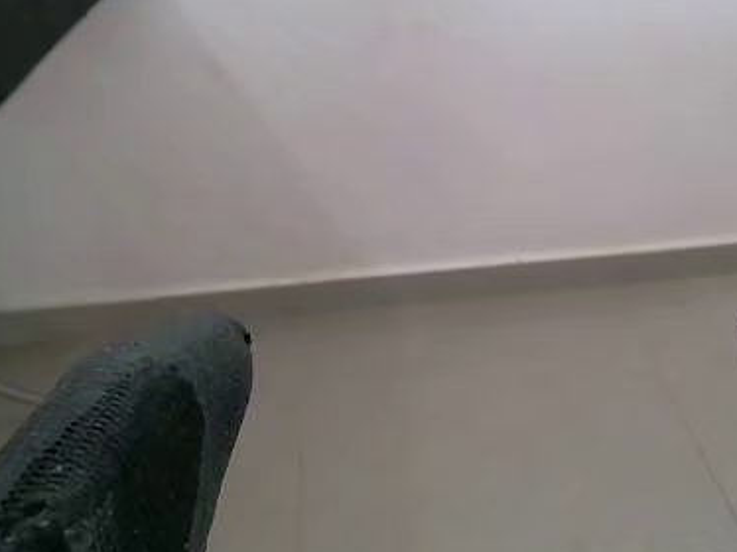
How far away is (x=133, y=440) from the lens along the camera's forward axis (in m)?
0.077

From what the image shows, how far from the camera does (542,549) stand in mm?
968

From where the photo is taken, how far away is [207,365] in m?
0.091

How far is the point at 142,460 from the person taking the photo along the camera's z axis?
77 mm

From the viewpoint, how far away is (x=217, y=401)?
0.091 m

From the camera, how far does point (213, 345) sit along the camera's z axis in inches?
3.65
